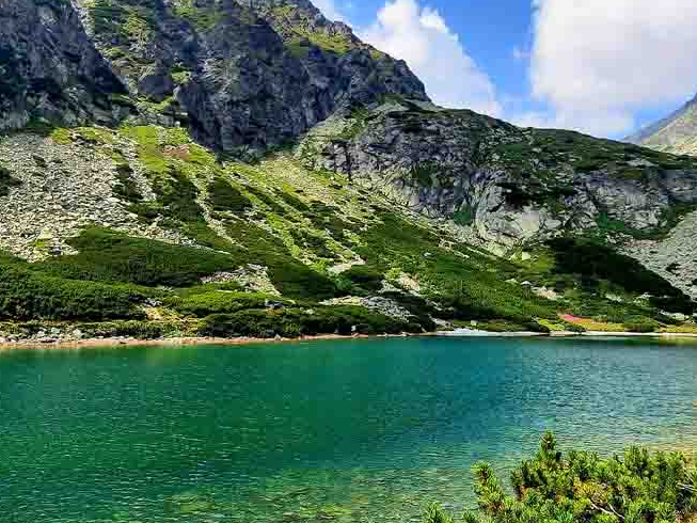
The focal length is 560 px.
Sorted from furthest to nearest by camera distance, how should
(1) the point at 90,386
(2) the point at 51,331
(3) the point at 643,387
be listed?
1. (2) the point at 51,331
2. (3) the point at 643,387
3. (1) the point at 90,386

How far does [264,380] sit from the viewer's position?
136 ft

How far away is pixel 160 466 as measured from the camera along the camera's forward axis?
2117 centimetres

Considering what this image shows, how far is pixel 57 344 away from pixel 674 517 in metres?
58.7

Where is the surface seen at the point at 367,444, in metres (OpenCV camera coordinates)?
(0.76, 8.34, 25.89)

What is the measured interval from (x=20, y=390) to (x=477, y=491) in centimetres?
3205

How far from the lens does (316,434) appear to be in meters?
27.0

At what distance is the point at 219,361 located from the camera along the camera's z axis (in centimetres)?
4995

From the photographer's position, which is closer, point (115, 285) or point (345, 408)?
point (345, 408)

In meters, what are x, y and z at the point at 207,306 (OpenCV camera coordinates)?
(-18.75, 6.00, 72.71)

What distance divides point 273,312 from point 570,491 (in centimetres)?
6374

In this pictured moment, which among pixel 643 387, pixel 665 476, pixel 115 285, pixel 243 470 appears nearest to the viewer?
pixel 665 476

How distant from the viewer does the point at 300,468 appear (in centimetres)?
2189

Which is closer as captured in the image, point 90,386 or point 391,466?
point 391,466

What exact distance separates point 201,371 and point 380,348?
27286 mm

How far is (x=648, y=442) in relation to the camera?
27179 millimetres

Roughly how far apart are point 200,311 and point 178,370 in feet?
94.3

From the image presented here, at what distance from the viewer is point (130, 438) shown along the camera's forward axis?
2477 centimetres

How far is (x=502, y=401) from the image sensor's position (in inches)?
1478

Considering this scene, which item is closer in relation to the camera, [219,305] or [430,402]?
[430,402]

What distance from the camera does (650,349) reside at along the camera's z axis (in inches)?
2911

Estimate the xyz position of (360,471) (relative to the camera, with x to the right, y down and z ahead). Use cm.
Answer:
(36, 812, 2202)

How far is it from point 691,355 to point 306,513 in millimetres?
64106
